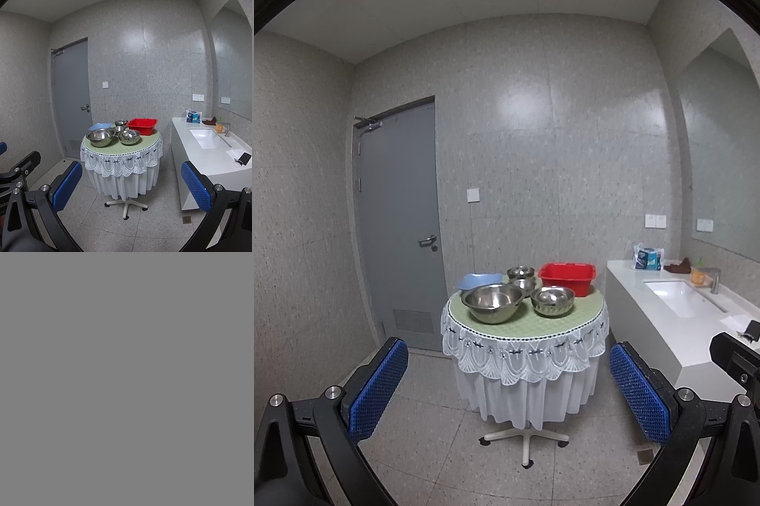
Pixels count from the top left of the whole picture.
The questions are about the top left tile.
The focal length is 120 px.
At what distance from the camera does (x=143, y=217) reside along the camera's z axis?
1002 mm

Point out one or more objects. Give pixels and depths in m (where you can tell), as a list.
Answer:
- faucet [227,129]: 0.862 m
- large bowl [100,137]
- phone [244,158]
- packet [193,117]: 1.298 m

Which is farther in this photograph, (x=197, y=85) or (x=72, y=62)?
(x=72, y=62)

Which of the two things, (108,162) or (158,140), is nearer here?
(108,162)

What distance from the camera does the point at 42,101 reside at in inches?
69.81

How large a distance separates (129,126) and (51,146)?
6.276 feet

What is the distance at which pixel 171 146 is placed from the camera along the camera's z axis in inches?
59.35

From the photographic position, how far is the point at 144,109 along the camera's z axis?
157.2cm

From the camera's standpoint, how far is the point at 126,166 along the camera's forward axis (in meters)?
0.67

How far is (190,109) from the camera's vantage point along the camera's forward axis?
1.41 metres

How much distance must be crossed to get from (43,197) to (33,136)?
2158 millimetres

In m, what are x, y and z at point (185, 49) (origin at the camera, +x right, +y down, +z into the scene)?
(0.759, -0.996, 1.181)

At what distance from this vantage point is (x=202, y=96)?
1.31 meters

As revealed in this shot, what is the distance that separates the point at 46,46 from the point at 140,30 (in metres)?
1.82

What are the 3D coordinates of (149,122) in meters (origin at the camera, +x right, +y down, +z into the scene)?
(0.204, -0.035, 1.016)

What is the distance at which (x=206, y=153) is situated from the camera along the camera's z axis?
68.3 cm

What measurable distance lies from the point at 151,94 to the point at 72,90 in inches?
51.14

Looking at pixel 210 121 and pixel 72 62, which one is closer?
pixel 210 121
